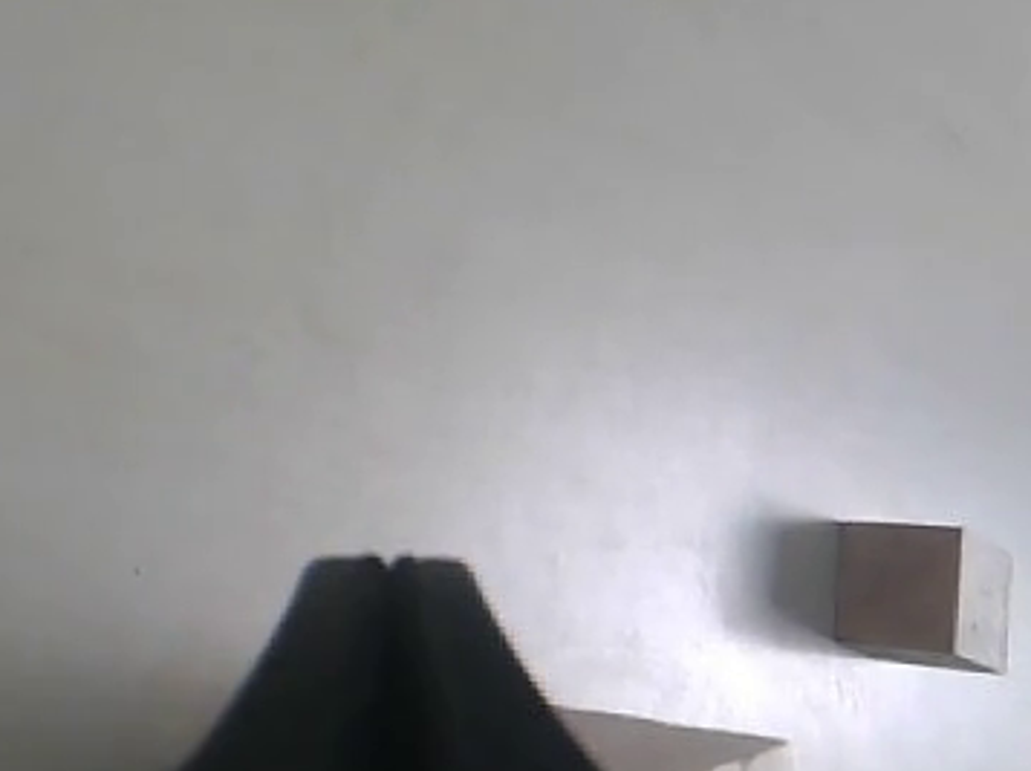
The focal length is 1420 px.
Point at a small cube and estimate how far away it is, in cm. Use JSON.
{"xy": [919, 596], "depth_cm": 44.2}
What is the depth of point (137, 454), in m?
0.259
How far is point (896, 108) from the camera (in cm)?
53.0
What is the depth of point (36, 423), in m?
0.244
